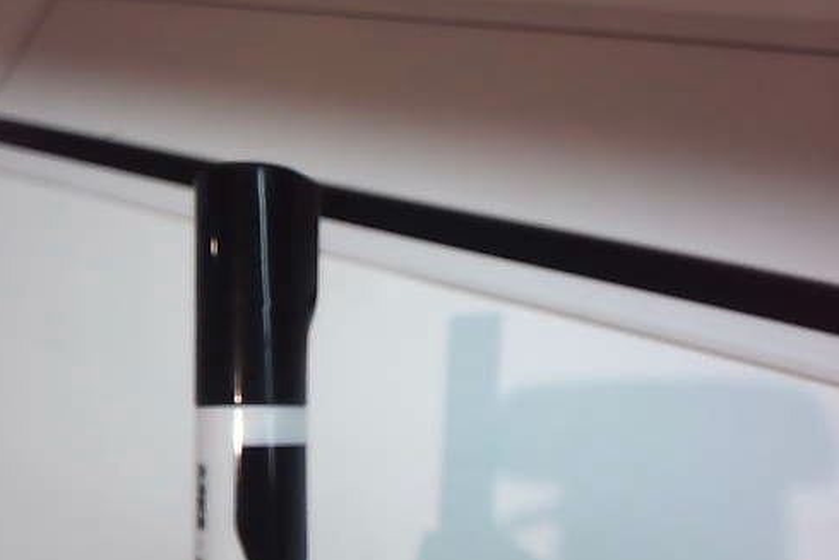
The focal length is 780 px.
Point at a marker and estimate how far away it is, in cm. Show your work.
Position in the image: (255, 208)
Edge pixels: (198, 469), (304, 470)
Size in pixels = sqrt((304 - 198)^2 + (470 - 469)^2) = 106 px
Physical size: about 1.4 cm
Distance = focal length * physical size / size in pixels = 780 * 1.4 / 106 = 10.3 cm
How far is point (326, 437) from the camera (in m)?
0.25
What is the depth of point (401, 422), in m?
0.24
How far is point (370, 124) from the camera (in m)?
0.30
